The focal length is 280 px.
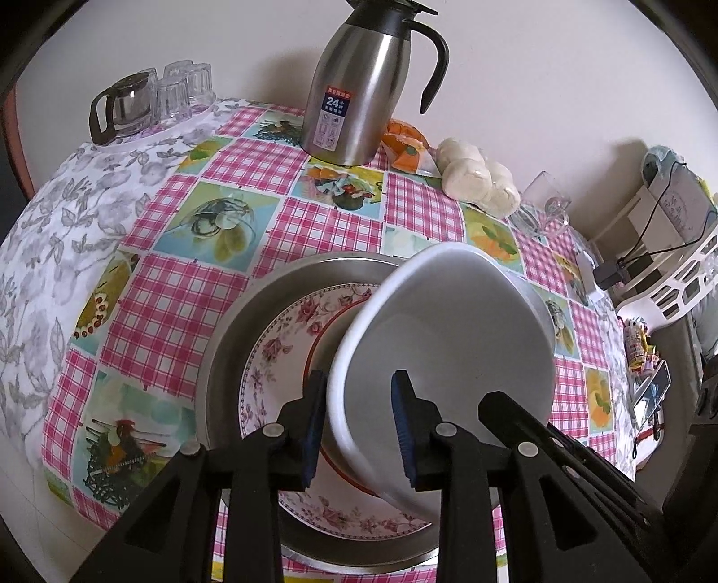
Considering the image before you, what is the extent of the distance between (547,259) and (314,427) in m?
0.53

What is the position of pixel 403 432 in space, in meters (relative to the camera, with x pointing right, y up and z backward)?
(0.015, -0.041, -0.085)

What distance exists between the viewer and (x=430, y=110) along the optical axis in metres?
0.43

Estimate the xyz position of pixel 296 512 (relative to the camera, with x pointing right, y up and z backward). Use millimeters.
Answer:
(-34, -114, -121)

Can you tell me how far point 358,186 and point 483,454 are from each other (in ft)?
1.17

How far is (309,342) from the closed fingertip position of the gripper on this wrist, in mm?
73

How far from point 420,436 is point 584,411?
41.2 centimetres

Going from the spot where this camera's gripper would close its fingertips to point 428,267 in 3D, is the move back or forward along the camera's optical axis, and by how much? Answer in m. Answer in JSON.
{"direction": "back", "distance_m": 0.020}

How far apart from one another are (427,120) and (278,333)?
1.733ft

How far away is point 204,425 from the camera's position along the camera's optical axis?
0.13 metres

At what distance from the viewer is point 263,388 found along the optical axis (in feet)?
0.53

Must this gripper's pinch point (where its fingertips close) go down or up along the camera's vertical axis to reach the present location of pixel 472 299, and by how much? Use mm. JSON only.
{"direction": "up", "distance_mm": 39}

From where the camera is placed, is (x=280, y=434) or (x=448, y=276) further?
(x=448, y=276)

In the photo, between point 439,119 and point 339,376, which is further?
point 439,119

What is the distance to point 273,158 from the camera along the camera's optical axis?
33.5 centimetres

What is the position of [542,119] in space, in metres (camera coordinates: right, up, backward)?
(0.402, 0.410, -0.389)

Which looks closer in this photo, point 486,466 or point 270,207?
point 486,466

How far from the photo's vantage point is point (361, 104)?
0.936 feet

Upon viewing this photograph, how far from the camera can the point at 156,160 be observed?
0.28 metres

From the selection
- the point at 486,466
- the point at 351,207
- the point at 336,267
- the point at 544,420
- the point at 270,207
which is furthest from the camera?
the point at 351,207

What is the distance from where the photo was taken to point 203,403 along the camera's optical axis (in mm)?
132

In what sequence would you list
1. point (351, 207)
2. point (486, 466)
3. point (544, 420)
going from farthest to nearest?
point (351, 207)
point (544, 420)
point (486, 466)

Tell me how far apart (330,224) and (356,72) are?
20.6cm

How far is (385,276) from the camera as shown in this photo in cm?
21.9

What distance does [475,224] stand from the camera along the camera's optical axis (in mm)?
389

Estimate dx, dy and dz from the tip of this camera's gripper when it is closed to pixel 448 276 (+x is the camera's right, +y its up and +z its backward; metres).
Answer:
(0.043, 0.050, 0.006)

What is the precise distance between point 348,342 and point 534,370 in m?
0.11
